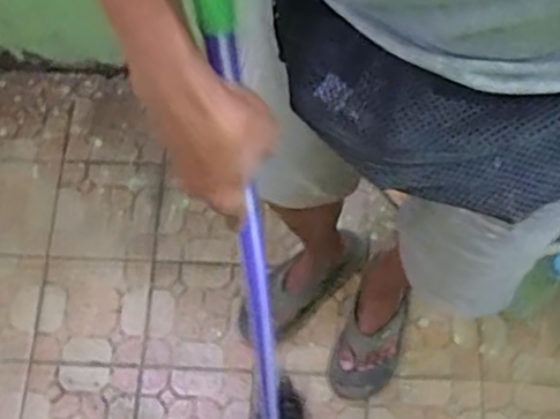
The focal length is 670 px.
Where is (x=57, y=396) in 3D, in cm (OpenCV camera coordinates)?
(-39.5, 33.2, 117.1)

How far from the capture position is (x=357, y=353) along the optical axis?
1137mm

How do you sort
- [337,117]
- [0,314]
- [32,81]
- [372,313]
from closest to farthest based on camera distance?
1. [337,117]
2. [372,313]
3. [0,314]
4. [32,81]

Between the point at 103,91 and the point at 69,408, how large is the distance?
2.101 ft

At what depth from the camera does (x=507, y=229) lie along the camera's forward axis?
0.560 meters

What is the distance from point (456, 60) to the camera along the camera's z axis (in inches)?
14.10

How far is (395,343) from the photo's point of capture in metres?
1.149

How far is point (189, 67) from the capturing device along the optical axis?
0.372 meters

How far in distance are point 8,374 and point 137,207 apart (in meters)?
0.388

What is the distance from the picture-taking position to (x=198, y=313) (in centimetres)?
123.2

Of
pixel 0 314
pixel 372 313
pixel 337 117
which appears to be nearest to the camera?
pixel 337 117

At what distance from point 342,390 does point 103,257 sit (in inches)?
20.19

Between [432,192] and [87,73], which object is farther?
[87,73]

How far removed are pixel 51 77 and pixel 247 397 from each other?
778 mm

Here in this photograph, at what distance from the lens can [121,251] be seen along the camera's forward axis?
1.279m

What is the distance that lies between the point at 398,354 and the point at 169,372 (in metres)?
0.411

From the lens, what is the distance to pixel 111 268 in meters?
1.264

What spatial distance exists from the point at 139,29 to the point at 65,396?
95.5cm

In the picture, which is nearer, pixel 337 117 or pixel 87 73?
pixel 337 117

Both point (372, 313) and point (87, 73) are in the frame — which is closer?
point (372, 313)

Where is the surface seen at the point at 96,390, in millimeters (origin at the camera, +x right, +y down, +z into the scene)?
(-326, 322, 1173)

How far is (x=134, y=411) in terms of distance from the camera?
115.1cm

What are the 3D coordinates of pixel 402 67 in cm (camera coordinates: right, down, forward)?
(6.9, -7.9, 38.6)
